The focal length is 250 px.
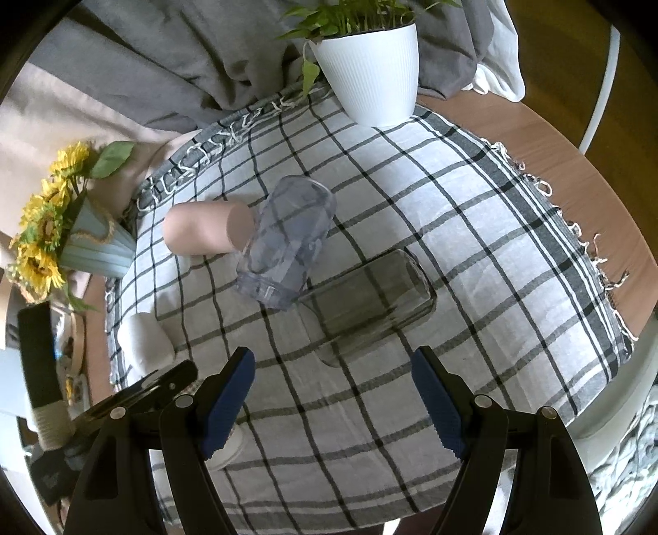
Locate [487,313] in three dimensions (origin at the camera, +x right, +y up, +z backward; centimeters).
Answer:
(13.8, -2.7, -19.4)

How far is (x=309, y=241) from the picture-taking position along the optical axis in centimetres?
22.4

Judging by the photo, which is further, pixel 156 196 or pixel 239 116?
pixel 156 196

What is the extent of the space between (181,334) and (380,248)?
0.866 ft

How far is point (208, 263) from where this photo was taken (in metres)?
0.308

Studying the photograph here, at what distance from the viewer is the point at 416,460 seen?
16.8cm

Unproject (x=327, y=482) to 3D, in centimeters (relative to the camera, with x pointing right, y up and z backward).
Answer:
(-0.5, -18.4, -18.0)

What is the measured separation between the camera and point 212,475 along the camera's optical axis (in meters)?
0.206

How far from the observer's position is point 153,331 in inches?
9.81

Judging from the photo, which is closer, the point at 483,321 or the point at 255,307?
the point at 483,321

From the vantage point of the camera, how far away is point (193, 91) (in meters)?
0.285

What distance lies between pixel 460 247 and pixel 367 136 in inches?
7.94

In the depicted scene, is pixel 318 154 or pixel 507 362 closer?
pixel 507 362

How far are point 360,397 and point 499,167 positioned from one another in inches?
11.60

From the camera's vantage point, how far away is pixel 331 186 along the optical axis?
11.43 inches

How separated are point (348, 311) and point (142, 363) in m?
0.249

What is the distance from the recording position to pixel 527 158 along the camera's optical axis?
0.768 ft

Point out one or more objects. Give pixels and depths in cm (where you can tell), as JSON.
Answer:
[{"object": "sunflower vase", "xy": [82, 243]}, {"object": "cup", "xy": [228, 450]}, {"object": "white plant pot", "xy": [370, 69], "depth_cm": 21.2}]
